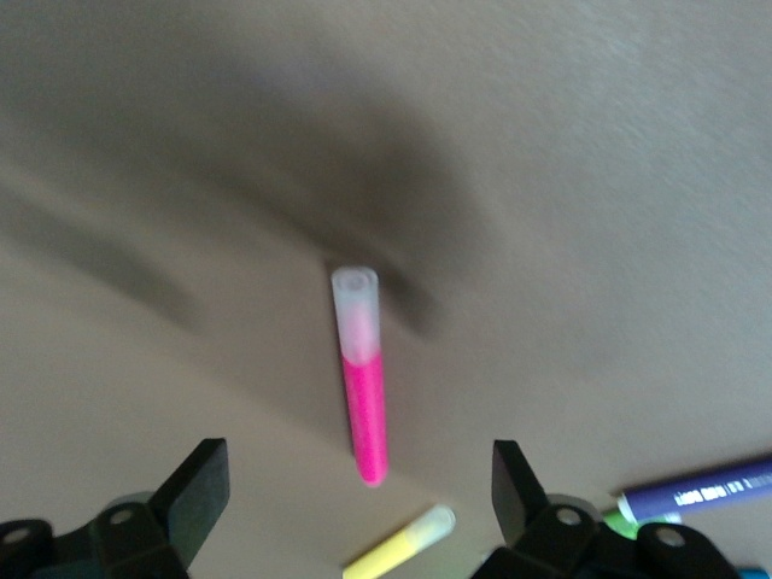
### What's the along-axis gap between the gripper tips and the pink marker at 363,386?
approx. 3.0 cm

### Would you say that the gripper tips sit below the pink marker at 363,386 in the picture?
yes

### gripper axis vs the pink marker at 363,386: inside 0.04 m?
yes

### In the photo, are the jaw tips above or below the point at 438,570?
above

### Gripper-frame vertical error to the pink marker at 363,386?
2.2 cm up

